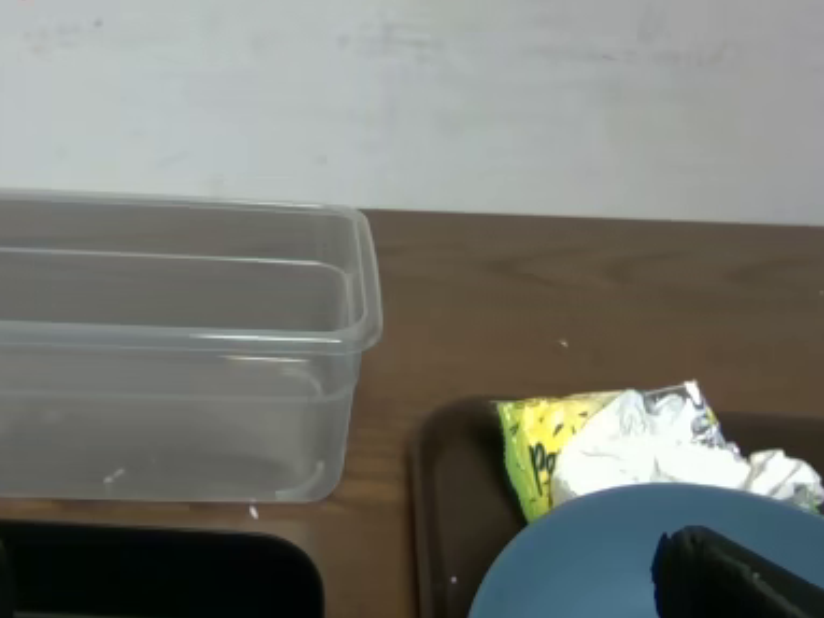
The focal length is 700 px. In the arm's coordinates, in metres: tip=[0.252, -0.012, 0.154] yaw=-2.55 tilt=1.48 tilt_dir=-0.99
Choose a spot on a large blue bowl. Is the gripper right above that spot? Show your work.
Large blue bowl: pixel (564, 608)
Going straight down, the gripper lands: below the picture
Offset right in the picture ≈ 0.097 m
Offset up in the picture ≈ 0.101 m
Picture right, in the arm's axes = (cos(yaw), sin(yaw)) = (cos(-2.55), sin(-2.55)) = (-0.830, -0.558)
Picture up, in the arm's axes = (-sin(yaw), cos(yaw)) = (0.558, -0.830)
Move = offset right × picture right + offset up × picture up = 0.097 × (-0.830, -0.558) + 0.101 × (0.558, -0.830) = (-0.024, -0.138) m
Target = tip + move = (0.252, -0.012) + (-0.024, -0.138) = (0.228, -0.150) m
Length of the move = √((-0.024)² + (-0.138)²) = 0.140 m
Lined up (within 0.02 m)? 0.140 ≥ 0.02, so no
